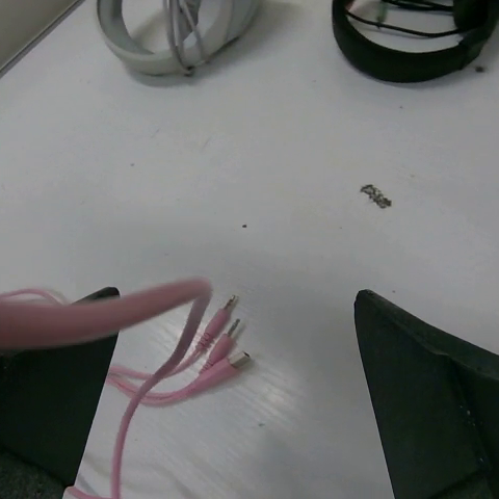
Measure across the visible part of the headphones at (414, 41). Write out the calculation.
True size ≈ 13.1 cm
Endpoints: (337, 41), (486, 41)
Size in the image = 486 − 337 = 149 px
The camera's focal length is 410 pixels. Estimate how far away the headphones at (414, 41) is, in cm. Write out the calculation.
Distance from the camera = focal length × true size ÷ size in the image = 410 × 13.1 ÷ 149 = 36.0 cm
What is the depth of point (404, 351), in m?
0.102
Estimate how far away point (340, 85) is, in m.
0.401
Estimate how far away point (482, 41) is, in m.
0.350
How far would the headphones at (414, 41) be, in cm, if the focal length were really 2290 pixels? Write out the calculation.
Distance from the camera = focal length × true size ÷ size in the image = 2290 × 13.1 ÷ 149 = 201.3 cm
